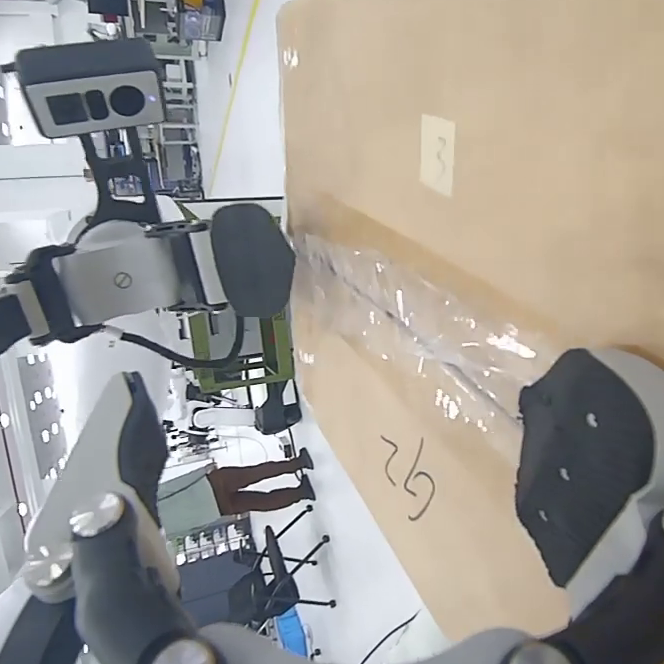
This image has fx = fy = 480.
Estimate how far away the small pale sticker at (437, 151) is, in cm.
13.6
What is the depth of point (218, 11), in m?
3.879
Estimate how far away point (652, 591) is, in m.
0.062
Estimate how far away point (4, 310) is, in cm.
20.0
